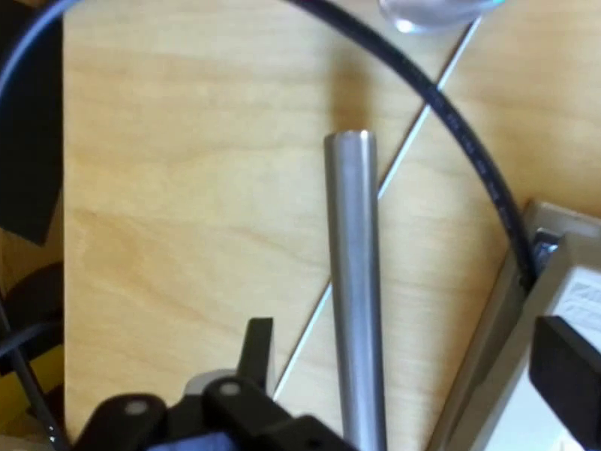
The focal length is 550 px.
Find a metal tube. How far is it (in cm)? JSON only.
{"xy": [349, 145], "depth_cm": 22.1}
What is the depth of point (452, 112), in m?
0.213
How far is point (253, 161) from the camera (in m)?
0.244
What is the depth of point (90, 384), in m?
0.274
